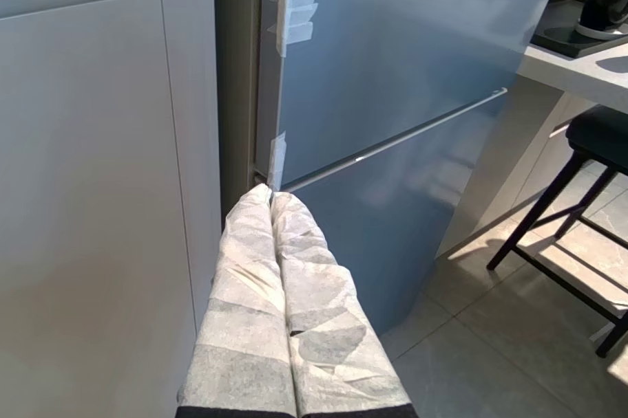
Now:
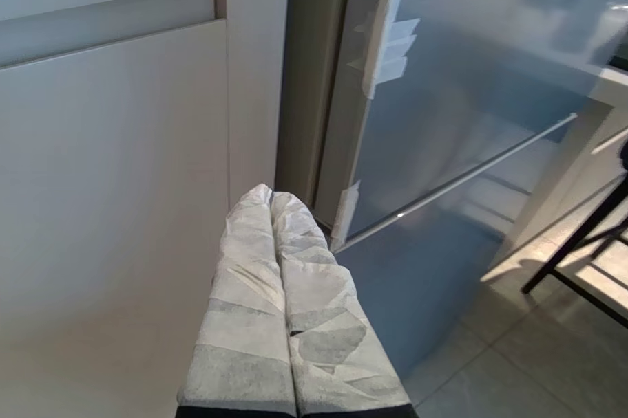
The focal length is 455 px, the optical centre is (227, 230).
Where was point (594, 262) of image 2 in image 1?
[558, 242]
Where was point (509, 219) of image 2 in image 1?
[457, 192]
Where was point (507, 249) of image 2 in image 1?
[469, 226]
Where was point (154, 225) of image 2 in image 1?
[110, 168]
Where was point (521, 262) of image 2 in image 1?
[488, 242]
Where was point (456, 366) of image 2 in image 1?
[420, 335]
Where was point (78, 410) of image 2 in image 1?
[51, 340]
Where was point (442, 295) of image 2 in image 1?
[396, 260]
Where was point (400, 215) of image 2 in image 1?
[335, 170]
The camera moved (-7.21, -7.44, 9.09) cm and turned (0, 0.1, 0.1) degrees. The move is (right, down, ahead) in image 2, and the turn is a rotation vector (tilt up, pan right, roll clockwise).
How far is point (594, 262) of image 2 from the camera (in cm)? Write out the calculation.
Match in image 1: (558, 242)
Lens distortion: too large to triangulate
Depth: about 161.5 cm
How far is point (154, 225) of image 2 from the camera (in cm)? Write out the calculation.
Match in image 1: (110, 168)
Lens distortion: small
With the camera's turn undone = (110, 168) rotated by (0, -0.1, -0.1) degrees = (109, 168)
Parallax in y = 168 - 225 = -57 px
Pixels from centre = 168 - 230 = -62 px
Depth = (focal length * move down - pixels from centre * move ahead) / parallax = (455 * (-7.44) - (-62) * 9.09) / (-57) = (-3385.2 - (-563.58)) / (-57) = -2821.62 / (-57) = 49.5 cm
